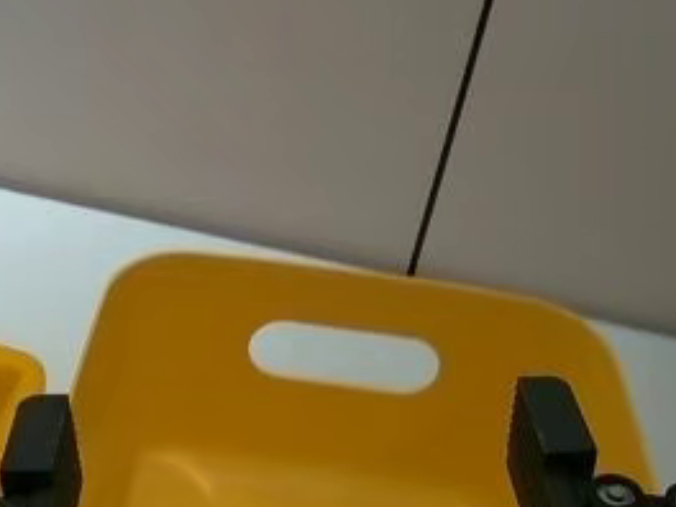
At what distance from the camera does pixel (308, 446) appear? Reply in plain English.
The z-distance from the camera to pixel (308, 446) is 0.461 metres.
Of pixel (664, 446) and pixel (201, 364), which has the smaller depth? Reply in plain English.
From the camera's viewpoint, the closer of pixel (664, 446) and pixel (201, 364) is pixel (201, 364).
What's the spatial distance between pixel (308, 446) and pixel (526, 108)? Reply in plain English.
As the crow flies, pixel (308, 446) to pixel (526, 108) is 0.219 metres.
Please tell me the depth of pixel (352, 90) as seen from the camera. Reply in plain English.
The estimated depth of pixel (352, 90) from the camera is 0.555 metres.
